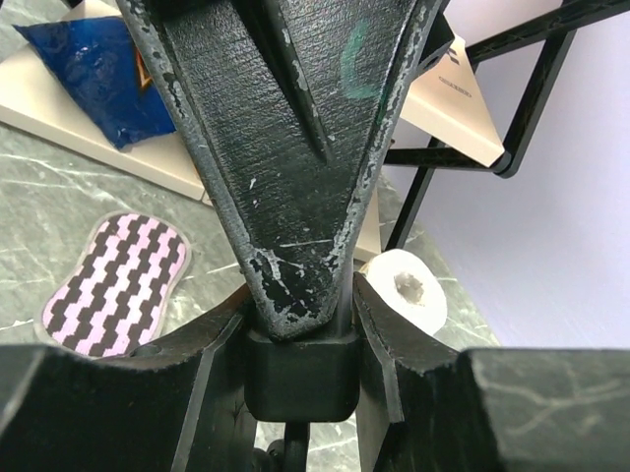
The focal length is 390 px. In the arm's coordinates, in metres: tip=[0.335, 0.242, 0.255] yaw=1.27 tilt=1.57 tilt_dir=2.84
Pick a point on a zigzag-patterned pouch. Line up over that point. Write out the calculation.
Zigzag-patterned pouch: pixel (105, 312)
Where the gripper would land: (178, 420)
Error right in the image ≈ -0.078 m
Error up in the image ≈ 0.070 m
Image right, in the arm's axes = (cos(yaw), sin(yaw)) = (cos(1.27), sin(1.27)) = (0.296, 0.955)
Image up, in the arm's axes = (-sin(yaw), cos(yaw)) = (-0.955, 0.296)
Move = error right × image right + error up × image up = -0.078 × (0.296, 0.955) + 0.070 × (-0.955, 0.296) = (-0.090, -0.054) m
Target = tip + move = (0.335, 0.242) + (-0.090, -0.054) = (0.245, 0.188) m
Distance to move = √((-0.090)² + (-0.054)²) = 0.105 m
Lined up already (within 0.02 m)? 0.105 ≥ 0.02, so no
